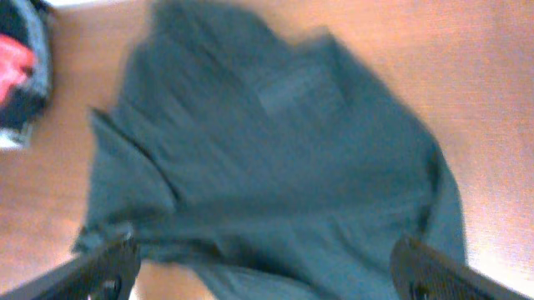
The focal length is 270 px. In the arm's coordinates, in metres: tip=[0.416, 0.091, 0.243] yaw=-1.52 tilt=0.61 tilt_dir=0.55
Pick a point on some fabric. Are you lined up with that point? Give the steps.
Fabric: at (271, 171)
Going straight down, the gripper lands at: (330, 196)
Error right in the picture ≈ -0.077 m
Error up in the picture ≈ 0.032 m
Picture right, in the arm's axes = (cos(yaw), sin(yaw)) = (cos(-1.52), sin(-1.52)) = (0.051, -0.999)
Picture up, in the arm's axes = (-sin(yaw), cos(yaw)) = (0.999, 0.051)
Move = error right · picture right + error up · picture up = -0.077 · (0.051, -0.999) + 0.032 · (0.999, 0.051) = (0.028, 0.079) m
New position = tip + move = (0.416, 0.091) + (0.028, 0.079) = (0.444, 0.170) m
Length of the move = √(0.028² + 0.079²) = 0.084 m
Lined up (within 0.02 m)? 0.084 ≥ 0.02, so no
